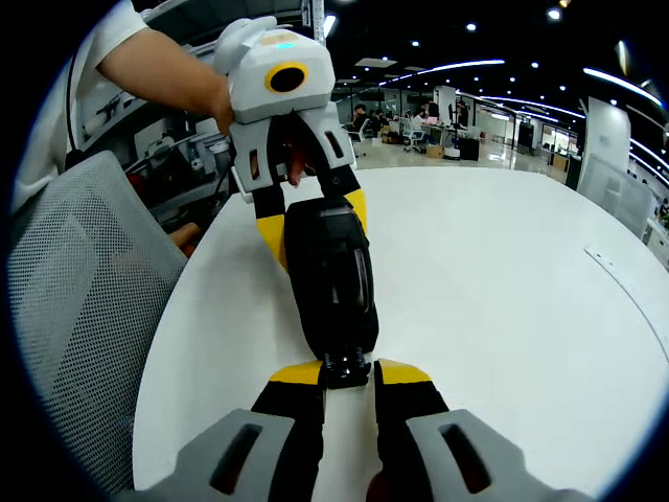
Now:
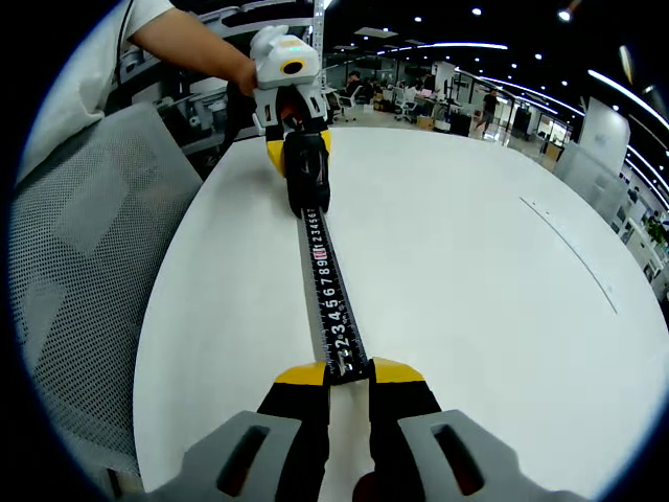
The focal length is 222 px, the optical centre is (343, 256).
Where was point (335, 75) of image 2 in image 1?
[341, 110]
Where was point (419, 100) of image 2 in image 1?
[426, 129]
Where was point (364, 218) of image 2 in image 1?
[435, 353]
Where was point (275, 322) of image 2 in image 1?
out of view
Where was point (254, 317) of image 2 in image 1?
out of view
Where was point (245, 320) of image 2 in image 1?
out of view
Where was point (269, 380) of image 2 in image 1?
out of view
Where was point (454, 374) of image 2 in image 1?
out of view
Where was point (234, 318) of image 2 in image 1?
out of view
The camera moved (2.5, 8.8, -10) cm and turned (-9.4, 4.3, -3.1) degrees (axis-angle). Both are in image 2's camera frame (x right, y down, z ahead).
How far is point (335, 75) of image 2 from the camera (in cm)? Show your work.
Match in image 1: (341, 110)
Lens distortion: too large to triangulate
Depth ≈ 390.7 cm
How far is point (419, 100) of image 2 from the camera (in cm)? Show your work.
Match in image 1: (426, 129)
Lens distortion: too large to triangulate
Depth ≈ 359.9 cm
